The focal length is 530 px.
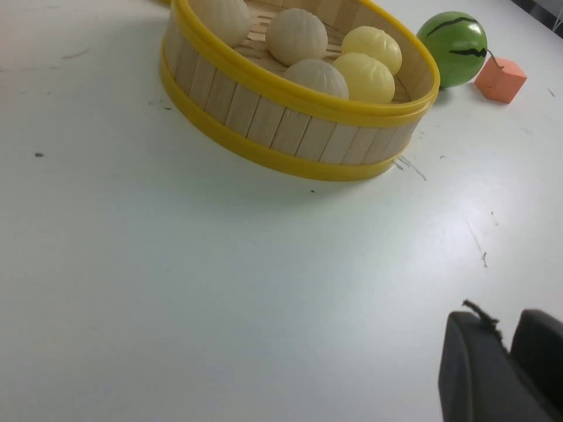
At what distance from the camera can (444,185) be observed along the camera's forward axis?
1.473 feet

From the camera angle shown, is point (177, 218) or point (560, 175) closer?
point (177, 218)

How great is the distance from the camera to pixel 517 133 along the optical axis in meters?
0.57

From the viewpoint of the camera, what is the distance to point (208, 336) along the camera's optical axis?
269 mm

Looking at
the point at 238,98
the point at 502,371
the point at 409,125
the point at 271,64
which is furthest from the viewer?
the point at 271,64

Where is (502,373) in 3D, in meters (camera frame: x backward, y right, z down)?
(-0.090, 0.038, 0.028)

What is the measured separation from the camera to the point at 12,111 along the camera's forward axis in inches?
13.18

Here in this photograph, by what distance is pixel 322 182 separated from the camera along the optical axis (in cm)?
39.5

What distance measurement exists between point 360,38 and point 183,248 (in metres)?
0.26

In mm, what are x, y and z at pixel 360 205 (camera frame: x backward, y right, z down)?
(-391, 59, -4)

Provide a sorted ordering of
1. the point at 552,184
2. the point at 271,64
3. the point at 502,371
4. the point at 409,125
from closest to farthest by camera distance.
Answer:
the point at 502,371, the point at 409,125, the point at 271,64, the point at 552,184

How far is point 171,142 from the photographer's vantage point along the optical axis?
0.37m

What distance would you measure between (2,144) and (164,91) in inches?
5.07

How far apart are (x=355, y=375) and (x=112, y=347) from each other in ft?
0.41

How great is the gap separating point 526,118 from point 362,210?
0.34 metres

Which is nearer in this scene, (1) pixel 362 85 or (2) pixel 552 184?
(1) pixel 362 85

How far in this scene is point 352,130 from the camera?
363mm

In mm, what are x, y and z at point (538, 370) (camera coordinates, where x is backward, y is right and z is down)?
(-99, 49, 30)

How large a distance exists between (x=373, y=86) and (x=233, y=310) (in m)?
0.22

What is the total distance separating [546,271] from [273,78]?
259mm

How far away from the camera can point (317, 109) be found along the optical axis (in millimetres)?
347

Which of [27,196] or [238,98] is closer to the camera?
[27,196]

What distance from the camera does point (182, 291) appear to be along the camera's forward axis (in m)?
0.28
